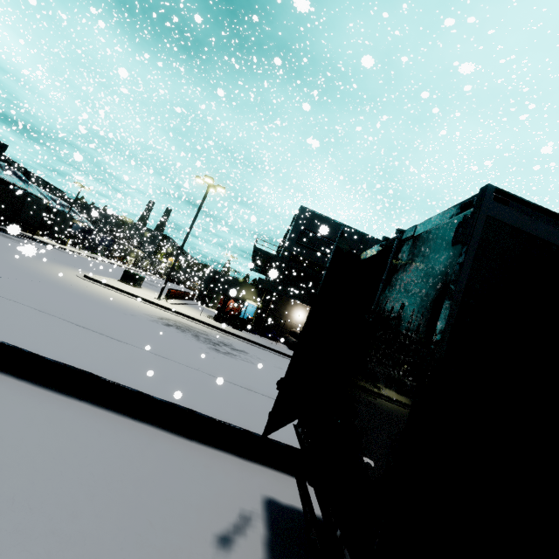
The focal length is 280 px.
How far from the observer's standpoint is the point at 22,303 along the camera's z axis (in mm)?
7078

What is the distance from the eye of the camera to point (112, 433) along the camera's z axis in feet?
13.9

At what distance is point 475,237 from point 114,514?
4.28 meters

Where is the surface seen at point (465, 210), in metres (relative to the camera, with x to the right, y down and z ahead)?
(1.45, -0.54, 2.19)

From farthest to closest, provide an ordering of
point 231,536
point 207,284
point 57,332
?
point 207,284 → point 57,332 → point 231,536

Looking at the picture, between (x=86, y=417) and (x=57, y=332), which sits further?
(x=57, y=332)

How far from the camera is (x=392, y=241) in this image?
11.1ft

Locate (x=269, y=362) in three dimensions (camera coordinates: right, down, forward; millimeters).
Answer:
(-537, 4409, 14930)

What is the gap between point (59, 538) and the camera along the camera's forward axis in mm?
2514

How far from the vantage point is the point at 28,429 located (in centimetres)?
366

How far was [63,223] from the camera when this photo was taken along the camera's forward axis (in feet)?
113

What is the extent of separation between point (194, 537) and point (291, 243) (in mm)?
29396

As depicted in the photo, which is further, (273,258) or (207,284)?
(207,284)

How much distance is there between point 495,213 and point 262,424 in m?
5.25

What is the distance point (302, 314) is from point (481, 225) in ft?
97.0

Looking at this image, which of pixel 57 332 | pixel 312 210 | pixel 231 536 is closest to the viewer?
pixel 231 536

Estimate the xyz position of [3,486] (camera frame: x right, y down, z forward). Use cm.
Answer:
(-273, 204, 276)

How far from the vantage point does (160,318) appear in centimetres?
1489

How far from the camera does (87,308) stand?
34.8 ft

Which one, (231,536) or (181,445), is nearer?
(231,536)

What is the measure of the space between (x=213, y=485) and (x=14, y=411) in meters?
2.95

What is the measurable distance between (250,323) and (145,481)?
27510 millimetres

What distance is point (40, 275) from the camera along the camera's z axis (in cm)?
1344
